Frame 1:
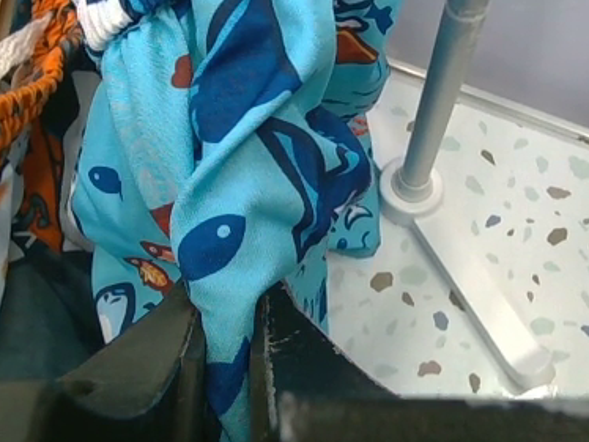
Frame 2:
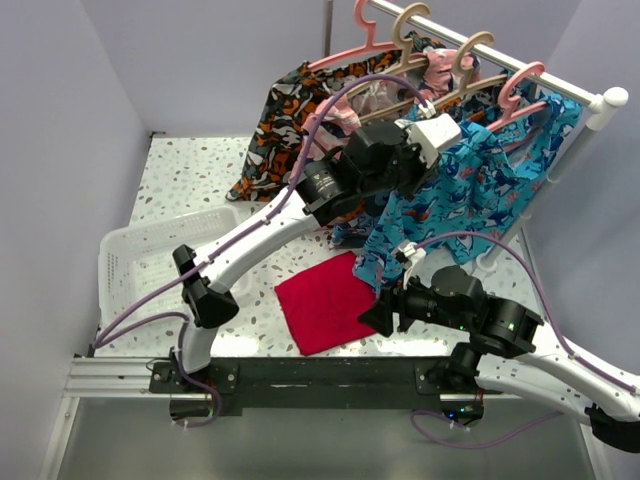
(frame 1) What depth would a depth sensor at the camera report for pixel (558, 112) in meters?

0.632 m

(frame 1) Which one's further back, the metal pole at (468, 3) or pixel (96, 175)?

the metal pole at (468, 3)

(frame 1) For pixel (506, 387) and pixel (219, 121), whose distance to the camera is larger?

pixel (506, 387)

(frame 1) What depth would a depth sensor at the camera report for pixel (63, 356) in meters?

0.227 m

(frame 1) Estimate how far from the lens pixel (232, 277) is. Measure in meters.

0.098 m

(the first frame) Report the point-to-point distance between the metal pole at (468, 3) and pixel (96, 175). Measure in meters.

0.255 m

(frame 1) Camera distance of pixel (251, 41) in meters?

0.097 m

